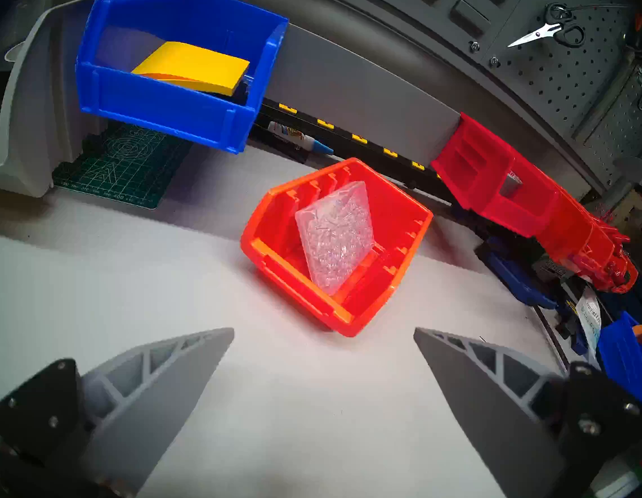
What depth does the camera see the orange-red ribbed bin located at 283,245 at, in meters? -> 0.231 meters
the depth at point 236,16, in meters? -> 0.237 meters
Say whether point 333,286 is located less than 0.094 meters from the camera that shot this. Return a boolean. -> false
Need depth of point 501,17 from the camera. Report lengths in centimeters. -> 26.6 centimeters
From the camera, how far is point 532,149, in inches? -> 20.6 inches
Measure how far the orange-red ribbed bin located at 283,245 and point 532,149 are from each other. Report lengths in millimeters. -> 605 millimeters
